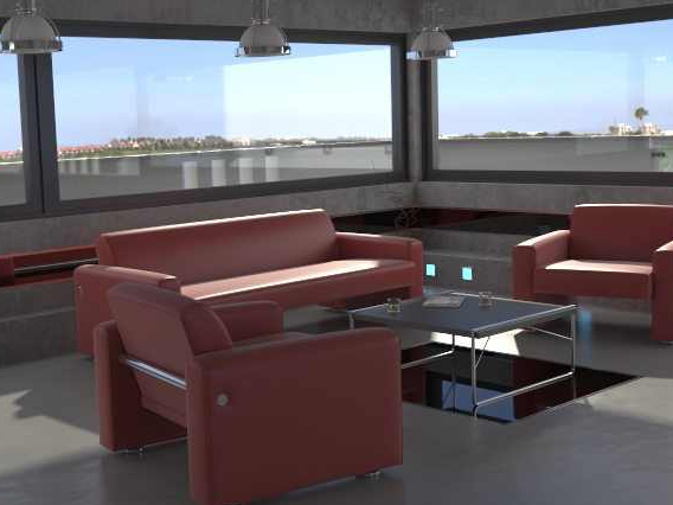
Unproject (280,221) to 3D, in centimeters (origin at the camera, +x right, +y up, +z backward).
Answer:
(-45, 25, -844)

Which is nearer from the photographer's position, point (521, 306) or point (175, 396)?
point (175, 396)

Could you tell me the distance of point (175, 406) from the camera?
4.83 metres

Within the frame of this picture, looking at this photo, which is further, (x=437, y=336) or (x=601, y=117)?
(x=601, y=117)

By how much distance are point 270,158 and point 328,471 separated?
5.28 m

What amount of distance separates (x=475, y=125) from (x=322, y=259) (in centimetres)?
266

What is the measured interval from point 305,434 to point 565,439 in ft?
5.05

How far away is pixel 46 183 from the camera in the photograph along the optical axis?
7.83m

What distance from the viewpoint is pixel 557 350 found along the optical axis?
7.39 m

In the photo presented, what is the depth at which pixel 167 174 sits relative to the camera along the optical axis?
28.7ft

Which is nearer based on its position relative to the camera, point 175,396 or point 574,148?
point 175,396

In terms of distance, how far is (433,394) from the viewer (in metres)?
6.28

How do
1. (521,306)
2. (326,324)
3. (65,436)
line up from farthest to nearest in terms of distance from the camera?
(326,324), (521,306), (65,436)

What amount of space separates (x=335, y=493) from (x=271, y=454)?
384 mm

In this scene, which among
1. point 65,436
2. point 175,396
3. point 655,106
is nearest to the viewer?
point 175,396

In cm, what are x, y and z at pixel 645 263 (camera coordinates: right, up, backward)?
(222, -8, -788)

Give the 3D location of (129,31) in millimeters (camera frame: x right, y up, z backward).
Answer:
(-1656, 1774, -8301)

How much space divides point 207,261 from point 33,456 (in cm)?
286

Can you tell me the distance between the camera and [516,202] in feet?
32.8

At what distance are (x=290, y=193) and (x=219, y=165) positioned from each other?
82 cm

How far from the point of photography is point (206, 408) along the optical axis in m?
4.25

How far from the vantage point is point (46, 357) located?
742cm

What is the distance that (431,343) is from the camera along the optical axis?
769 cm
